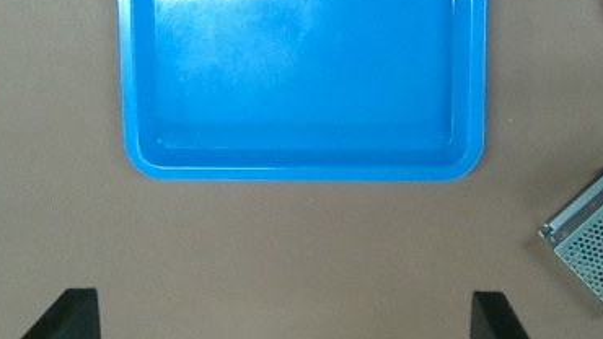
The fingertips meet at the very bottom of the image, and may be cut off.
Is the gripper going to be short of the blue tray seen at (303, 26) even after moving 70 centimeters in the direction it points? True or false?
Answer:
False.
